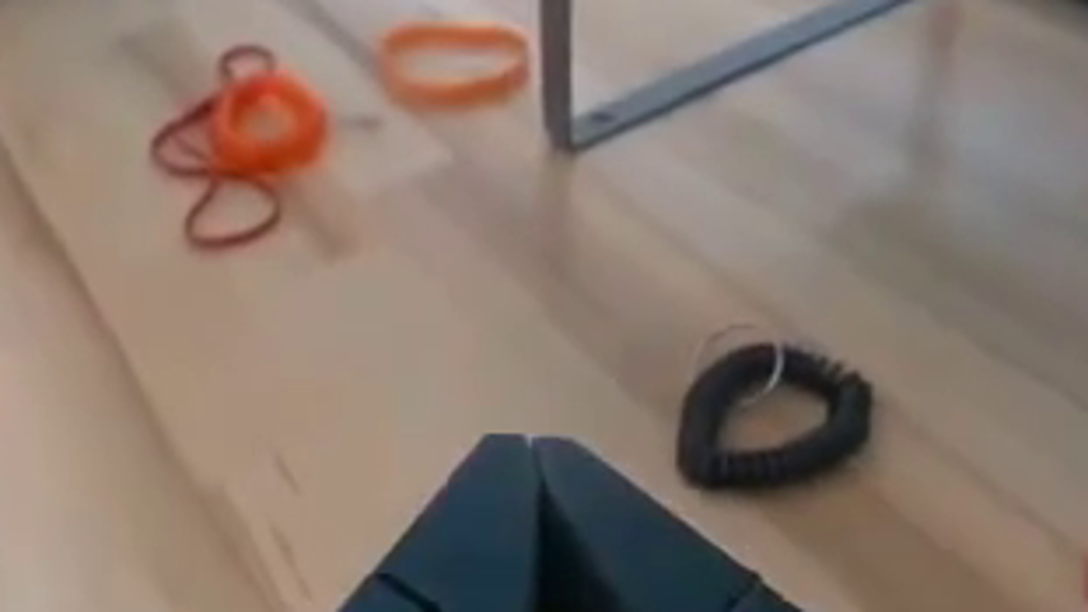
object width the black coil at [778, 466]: 4.6 centimeters
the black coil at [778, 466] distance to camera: 27.7 centimeters
